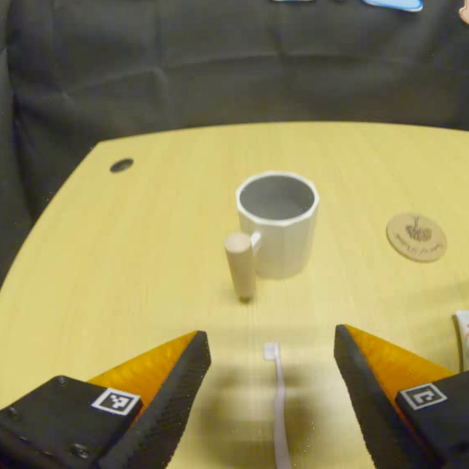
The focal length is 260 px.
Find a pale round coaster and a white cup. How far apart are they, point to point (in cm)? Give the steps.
Pale round coaster: at (414, 233), depth ≈ 32.9 cm
White cup: at (278, 198), depth ≈ 30.3 cm
Offset in the image plane ≈ 20.5 cm
Depth offset = 32.9 - 30.3 = 2.6 cm
Straight-line distance = √(offset in the image plane² + depth offset²) = √(20.5² + 2.6²) = 20.7 cm
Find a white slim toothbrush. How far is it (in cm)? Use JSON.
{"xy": [281, 395], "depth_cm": 18.9}
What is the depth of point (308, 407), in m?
0.176
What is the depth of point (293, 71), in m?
0.573
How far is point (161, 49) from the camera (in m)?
0.533
